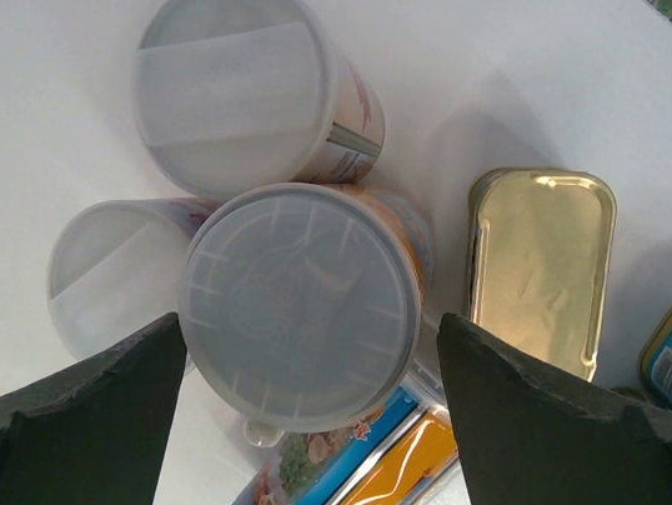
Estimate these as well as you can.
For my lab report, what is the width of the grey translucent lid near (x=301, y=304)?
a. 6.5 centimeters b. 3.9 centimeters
a
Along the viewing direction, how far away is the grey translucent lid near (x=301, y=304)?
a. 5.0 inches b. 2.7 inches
a
